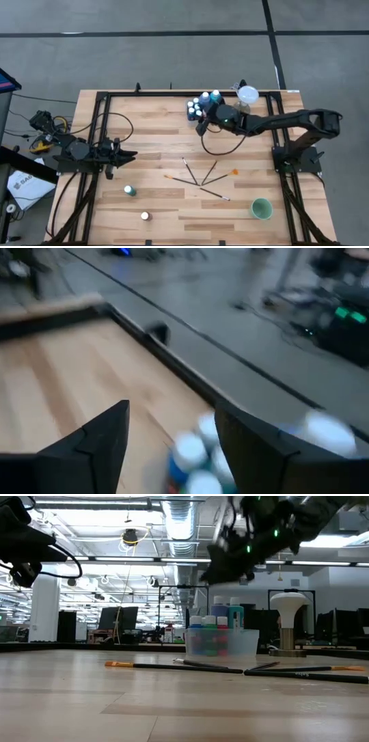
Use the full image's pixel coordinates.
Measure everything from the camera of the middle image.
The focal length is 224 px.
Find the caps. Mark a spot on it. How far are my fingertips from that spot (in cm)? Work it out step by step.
Where the fingertips would meet: at (174, 410), depth ≈ 10.9 cm
Caps: at (192, 451), depth ≈ 19.0 cm
Ahead = object depth - fingertip depth = 19.0 - 10.9 = 8.1 cm
Right of the fingertips ≈ 2.3 cm
Down from the fingertips ≈ 4.9 cm
Distance = √(ahead² + right² + down²) = √(8.1² + 2.3² + 4.9²) = 9.7 cm
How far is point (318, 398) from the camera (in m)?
1.73
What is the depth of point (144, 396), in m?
0.38
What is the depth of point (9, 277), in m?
2.97
